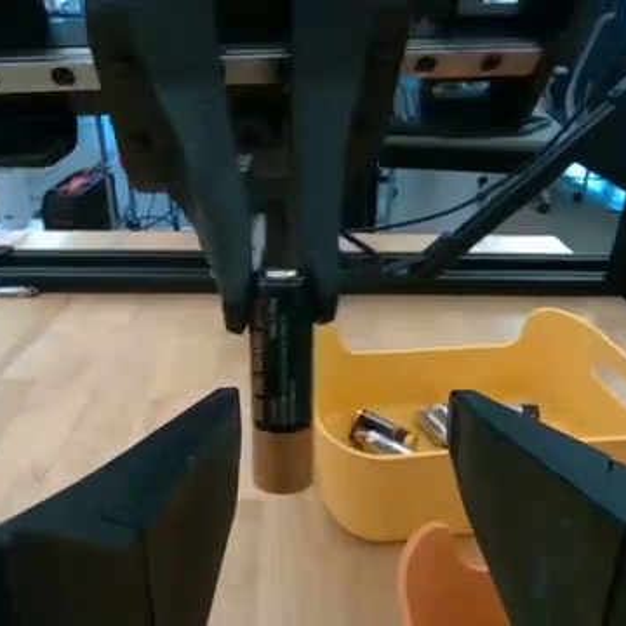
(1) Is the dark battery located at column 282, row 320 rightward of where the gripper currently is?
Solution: No
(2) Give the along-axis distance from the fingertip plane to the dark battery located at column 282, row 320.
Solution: That'd be 1.3 centimeters.
